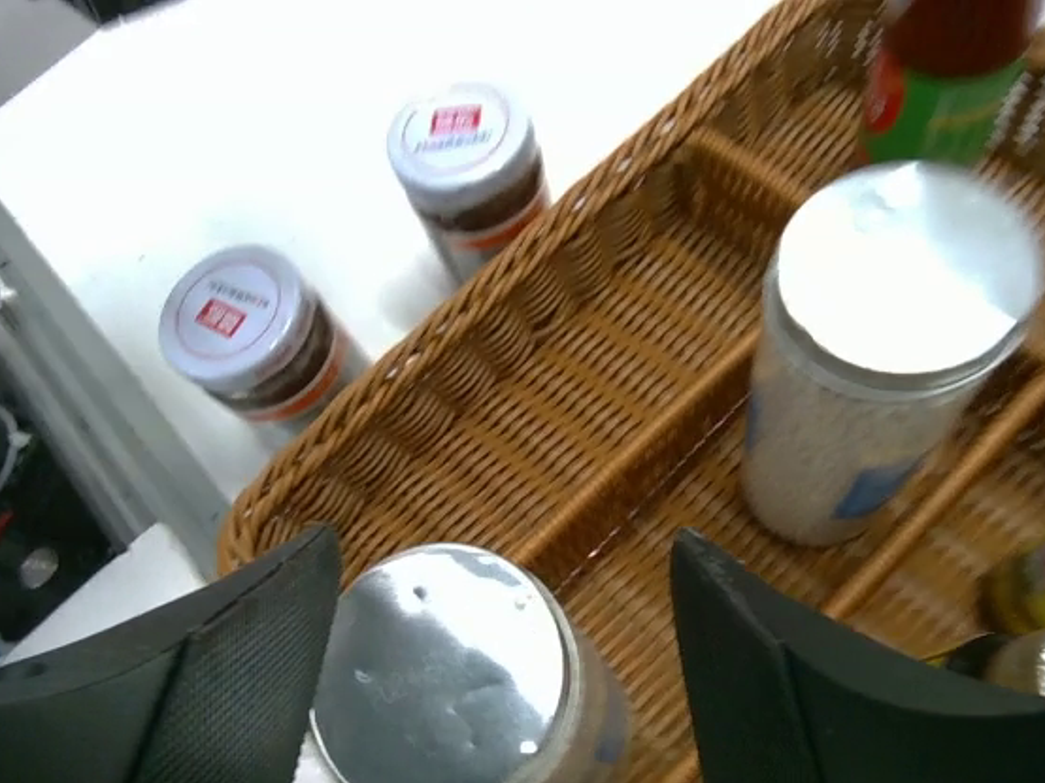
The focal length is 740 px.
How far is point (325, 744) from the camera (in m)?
0.155
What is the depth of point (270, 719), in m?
0.109
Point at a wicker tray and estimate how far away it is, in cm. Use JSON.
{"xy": [553, 423], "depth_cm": 33.9}
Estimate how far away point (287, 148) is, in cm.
44.9
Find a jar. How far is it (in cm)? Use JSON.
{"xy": [904, 280], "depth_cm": 16.8}
